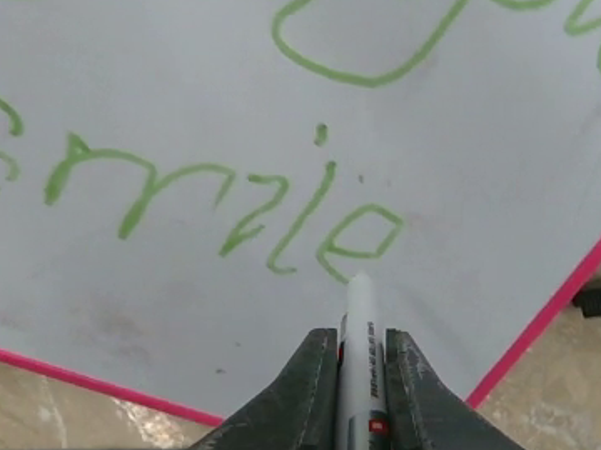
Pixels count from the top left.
Between the surface at (324, 195) and the surface at (247, 374), the distance is eighty-five millimetres.
The segment joining the surface at (561, 212) and the surface at (42, 64) has a length of one hundred sixty-one millimetres.
From the camera's viewpoint, the farther of the surface at (212, 185) and the surface at (227, 445) is the surface at (212, 185).
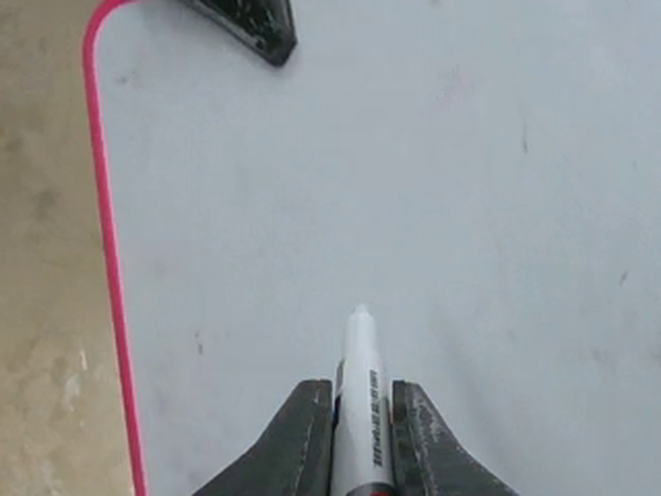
Between the surface at (432, 15) and the surface at (379, 228), the distance is seventy-four millimetres.
The segment joining the surface at (139, 141) and the surface at (106, 424) has a length of one hundred eighty-two millimetres.
From the camera's viewpoint, the farther of the surface at (432, 15) and the surface at (139, 141) is the surface at (139, 141).
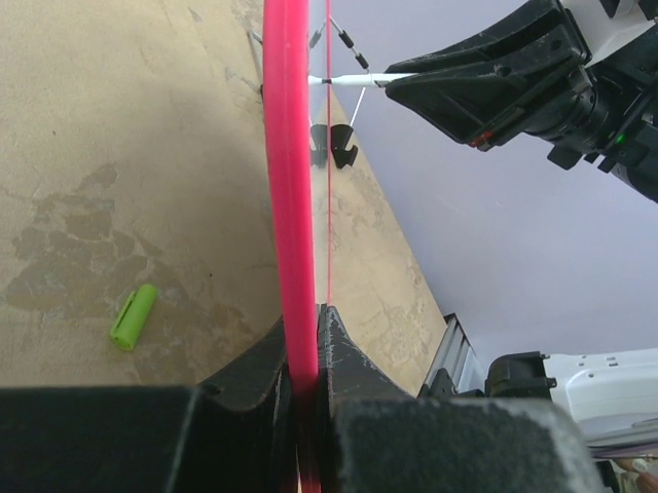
Between the surface at (40, 143) and the surface at (540, 165), the distance is six hundred seventy-seven millimetres.
The segment joining the surface at (165, 164) and the surface at (550, 218) has a length of six hundred eighteen millimetres.
From the camera's viewpoint, the farther of the surface at (550, 218) and the surface at (40, 143) is the surface at (550, 218).
